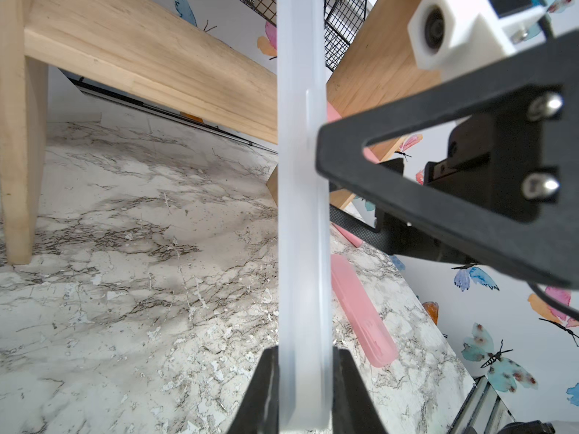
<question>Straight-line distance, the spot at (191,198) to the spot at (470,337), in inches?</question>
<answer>around 29.0in</answer>
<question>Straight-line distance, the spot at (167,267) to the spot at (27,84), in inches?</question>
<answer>around 8.7in</answer>
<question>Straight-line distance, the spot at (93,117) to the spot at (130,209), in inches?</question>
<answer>around 7.8in</answer>
